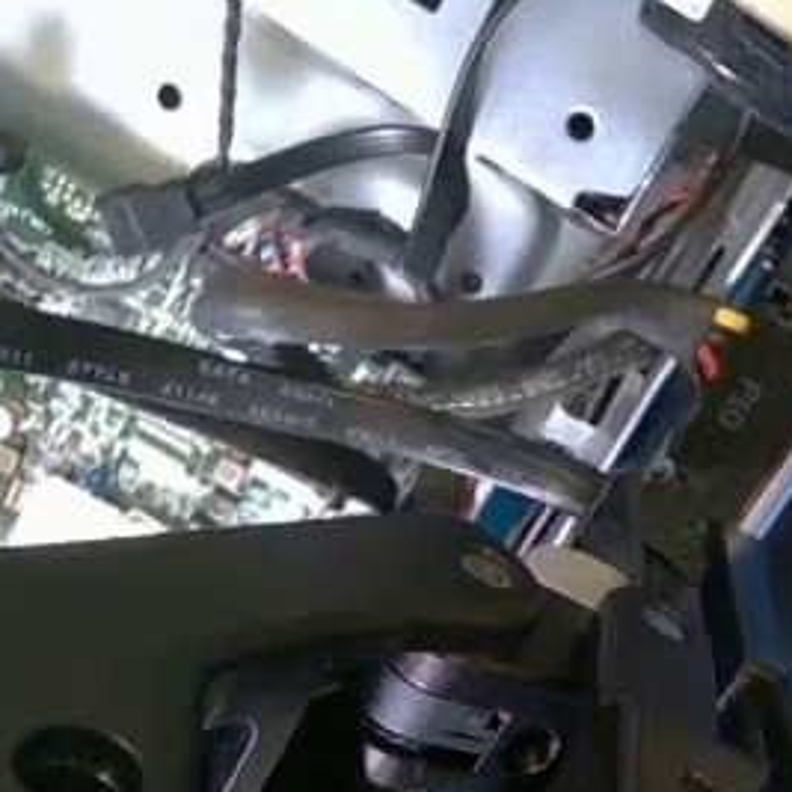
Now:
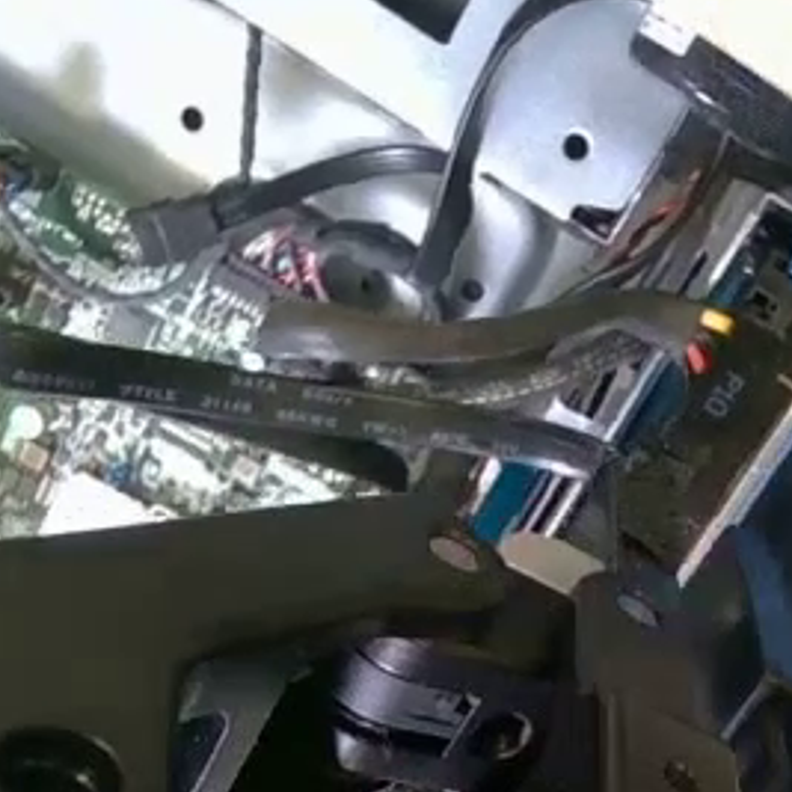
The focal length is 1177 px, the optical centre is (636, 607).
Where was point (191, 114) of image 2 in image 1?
[168, 91]
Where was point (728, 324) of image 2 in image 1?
[744, 324]
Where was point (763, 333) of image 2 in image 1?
[785, 334]
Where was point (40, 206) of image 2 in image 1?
[5, 190]
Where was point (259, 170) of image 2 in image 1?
[239, 152]
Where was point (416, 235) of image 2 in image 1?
[407, 221]
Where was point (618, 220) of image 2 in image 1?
[626, 209]
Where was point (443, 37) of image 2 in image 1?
[432, 2]
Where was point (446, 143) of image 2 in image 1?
[437, 120]
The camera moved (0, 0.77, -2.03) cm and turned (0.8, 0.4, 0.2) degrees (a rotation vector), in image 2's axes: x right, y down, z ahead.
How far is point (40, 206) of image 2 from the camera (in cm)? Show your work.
In image 1: (5, 190)
Lens distortion: small
With the camera's turn undone = (5, 190) rotated by (-0.8, -0.4, -0.2) degrees = (-4, 209)
Shift in x = -4 - 40 = -44 px
Pixels from centre = -4 - 636 = -640 px
Depth = (focal length * move right - pixels from centre * move ahead) / shift = (1177 * 0 - (-640) * (-2.03)) / (-44) = (0 - 1299.2) / (-44) = -1299.2 / (-44) = 29.5 cm
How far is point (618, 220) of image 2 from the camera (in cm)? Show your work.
In image 1: (626, 209)
Lens distortion: small
With the camera's turn undone = (626, 209) rotated by (-0.8, -0.4, -0.2) degrees = (616, 227)
Shift in y = 227 - 220 = 7 px, too small to triangulate
Estimated depth: about 22.2 cm
